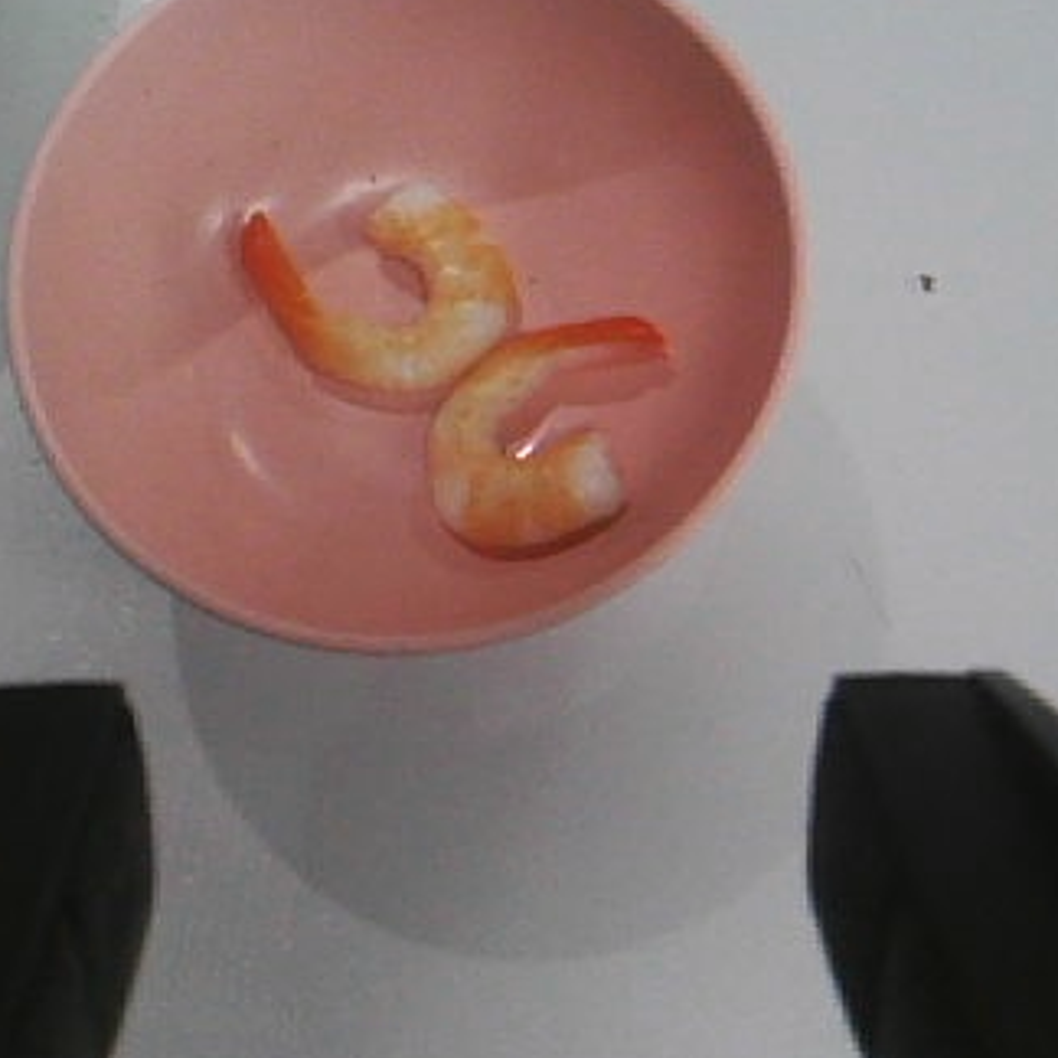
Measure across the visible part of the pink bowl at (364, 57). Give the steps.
Physical size ~ 13.2 cm
Edges: (11, 282), (801, 282)
Apparent size = 801 - 11 = 790 px
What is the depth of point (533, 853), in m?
0.293
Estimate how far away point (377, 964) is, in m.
0.288
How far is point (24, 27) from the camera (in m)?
0.358
